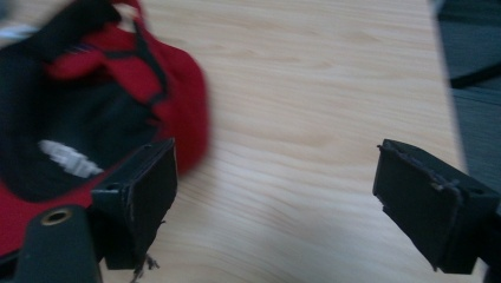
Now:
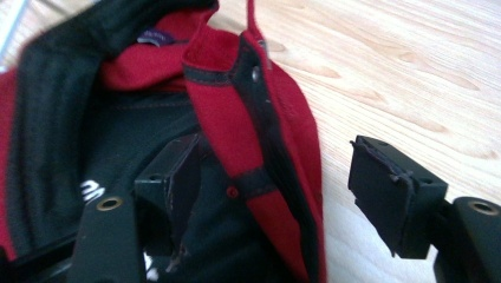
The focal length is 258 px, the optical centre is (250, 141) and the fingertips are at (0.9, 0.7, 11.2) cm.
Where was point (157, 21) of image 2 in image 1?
[81, 39]
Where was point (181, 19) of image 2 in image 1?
[99, 34]
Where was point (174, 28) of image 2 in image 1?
[94, 40]
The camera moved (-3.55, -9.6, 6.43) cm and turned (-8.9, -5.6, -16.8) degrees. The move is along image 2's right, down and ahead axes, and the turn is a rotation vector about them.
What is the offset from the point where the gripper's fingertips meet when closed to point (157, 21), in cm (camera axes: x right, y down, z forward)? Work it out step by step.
Match in image 1: (81, 39)
Lens distortion: small
Without the rotation = (81, 39) rotated by (8.9, 5.6, 16.8) degrees = (144, -47)
Shift in y = -47 - 21 = -68 px
Pixels from centre = -47 - 141 = -188 px
Depth = (focal length × move down - pixels from centre × move ahead) / shift = (258 × (-9.6) - (-188) × 6.43) / (-68) = (-2476.8 - (-1208.84)) / (-68) = -1267.96 / (-68) = 18.6 cm
Right of the camera = (x - centre x) × depth / focal length = (157 - 250) × 18.6 / 258 = -6.7 cm
Down from the camera = (y - centre y) × depth / focal length = (21 - 141) × 18.6 / 258 = -8.7 cm
From the fingertips = (right, down, depth) - fingertips = (-6.7, -8.7, 18.6) - (0.9, 0.7, 11.2) = (-7.6, -9.4, 7.4) cm
Between the fingers? no
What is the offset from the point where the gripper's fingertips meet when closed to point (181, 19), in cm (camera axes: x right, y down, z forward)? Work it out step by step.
Match in image 1: (99, 34)
Lens distortion: small
Without the rotation = (99, 34) rotated by (8.9, 5.6, 16.8) degrees = (163, -48)
Shift in y = -48 - 19 = -67 px
Pixels from centre = -48 - 141 = -189 px
Depth = (focal length × move down - pixels from centre × move ahead) / shift = (258 × (-9.6) - (-189) × 6.43) / (-67) = (-2476.8 - (-1215.27)) / (-67) = -1261.53 / (-67) = 18.8 cm
Right of the camera = (x - centre x) × depth / focal length = (181 - 250) × 18.8 / 258 = -5.0 cm
Down from the camera = (y - centre y) × depth / focal length = (19 - 141) × 18.8 / 258 = -8.9 cm
From the fingertips = (right, down, depth) - fingertips = (-5.0, -8.9, 18.8) - (0.9, 0.7, 11.2) = (-5.9, -9.6, 7.6) cm
Between the fingers? no
